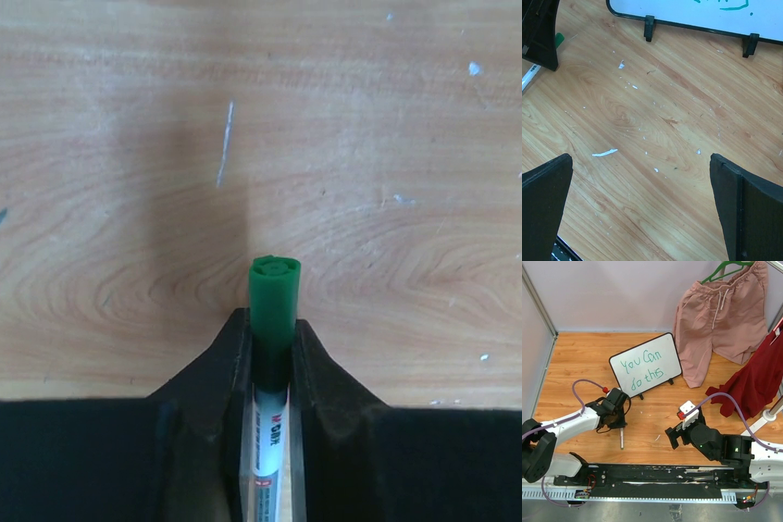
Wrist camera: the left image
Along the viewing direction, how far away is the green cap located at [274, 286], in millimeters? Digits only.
115
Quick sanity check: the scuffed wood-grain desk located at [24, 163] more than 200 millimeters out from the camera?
no
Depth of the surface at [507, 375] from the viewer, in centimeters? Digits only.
17.7
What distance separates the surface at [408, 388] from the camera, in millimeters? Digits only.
172
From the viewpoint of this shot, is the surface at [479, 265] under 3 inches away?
no
